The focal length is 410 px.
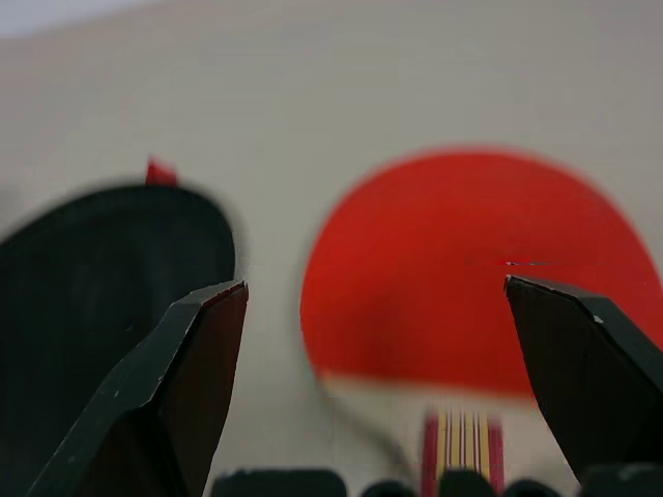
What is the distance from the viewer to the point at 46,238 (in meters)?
0.267

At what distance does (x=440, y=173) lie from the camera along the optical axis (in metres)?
0.235

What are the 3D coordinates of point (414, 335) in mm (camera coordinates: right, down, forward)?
(40, 39, 181)

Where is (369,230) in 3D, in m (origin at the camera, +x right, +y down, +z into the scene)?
(0.023, -0.010, 0.221)

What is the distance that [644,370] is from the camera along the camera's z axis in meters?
0.061

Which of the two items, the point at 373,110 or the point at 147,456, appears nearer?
the point at 147,456

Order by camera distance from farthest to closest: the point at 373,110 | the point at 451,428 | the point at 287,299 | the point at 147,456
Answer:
the point at 373,110, the point at 287,299, the point at 451,428, the point at 147,456

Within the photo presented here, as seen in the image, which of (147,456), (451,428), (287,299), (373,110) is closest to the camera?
(147,456)

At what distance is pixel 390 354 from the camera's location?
0.178 m

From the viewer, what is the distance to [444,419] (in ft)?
0.520

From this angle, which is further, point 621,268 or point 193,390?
point 621,268

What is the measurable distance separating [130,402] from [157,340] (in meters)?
0.012

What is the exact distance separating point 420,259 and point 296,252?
0.220 ft

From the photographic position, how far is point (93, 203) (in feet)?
0.911

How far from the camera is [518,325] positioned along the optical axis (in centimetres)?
9.8

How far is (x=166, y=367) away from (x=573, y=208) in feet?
0.692

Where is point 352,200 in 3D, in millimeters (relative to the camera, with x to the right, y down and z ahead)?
(15, -27, 235)

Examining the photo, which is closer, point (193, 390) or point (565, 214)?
point (193, 390)

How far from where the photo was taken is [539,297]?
0.089 meters

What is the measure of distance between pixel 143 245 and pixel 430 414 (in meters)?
0.186

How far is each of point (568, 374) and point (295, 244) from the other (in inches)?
6.58

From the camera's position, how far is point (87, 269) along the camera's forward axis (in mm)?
244

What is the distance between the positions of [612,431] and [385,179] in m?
0.187
